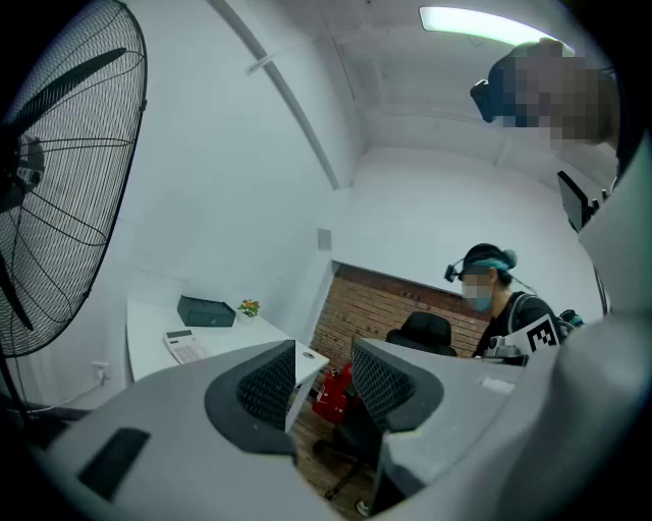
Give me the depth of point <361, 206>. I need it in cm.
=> Around 161.4 cm.
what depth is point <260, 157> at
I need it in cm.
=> It's roughly 77.7 cm from the lens.
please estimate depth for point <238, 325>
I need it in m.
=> Approximately 0.745 m.
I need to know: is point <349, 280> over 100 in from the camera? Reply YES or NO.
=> NO
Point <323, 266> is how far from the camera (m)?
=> About 1.533 m.
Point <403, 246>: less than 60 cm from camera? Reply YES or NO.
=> NO
